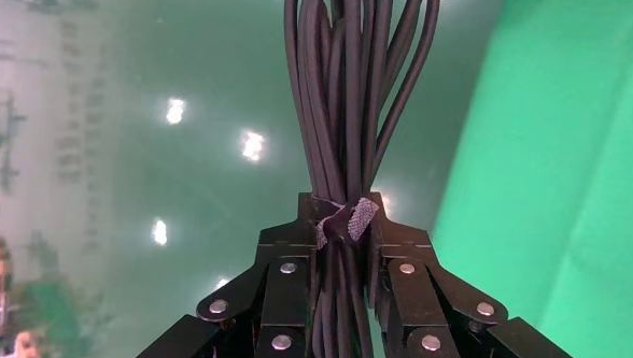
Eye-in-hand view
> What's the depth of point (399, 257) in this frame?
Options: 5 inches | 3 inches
5 inches
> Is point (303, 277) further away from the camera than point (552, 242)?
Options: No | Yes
No
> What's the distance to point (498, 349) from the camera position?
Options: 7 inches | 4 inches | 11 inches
4 inches
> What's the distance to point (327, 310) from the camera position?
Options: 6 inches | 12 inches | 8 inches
6 inches
